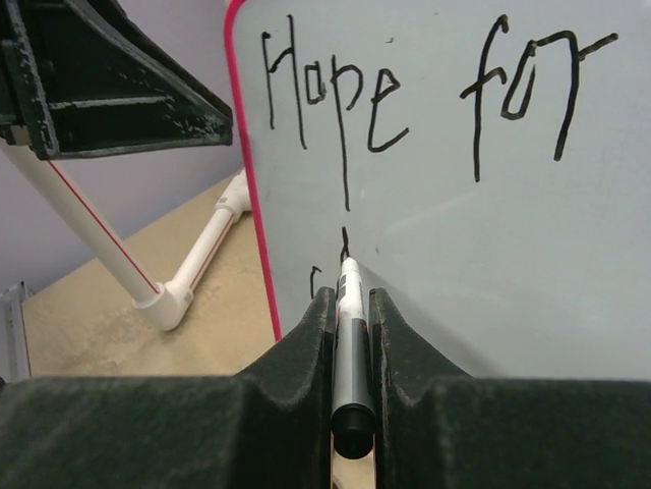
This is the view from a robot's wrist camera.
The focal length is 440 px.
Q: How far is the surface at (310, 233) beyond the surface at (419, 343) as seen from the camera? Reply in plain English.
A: Close to 6 in.
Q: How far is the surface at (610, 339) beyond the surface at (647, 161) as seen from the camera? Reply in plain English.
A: Close to 1 in.
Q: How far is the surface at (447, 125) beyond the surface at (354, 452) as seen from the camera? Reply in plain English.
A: Close to 4 in.
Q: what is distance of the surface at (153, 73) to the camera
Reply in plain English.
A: About 8 in.
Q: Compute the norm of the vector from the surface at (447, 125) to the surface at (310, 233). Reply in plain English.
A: It's about 4 in.
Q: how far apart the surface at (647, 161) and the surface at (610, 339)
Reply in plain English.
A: The distance is about 3 in.
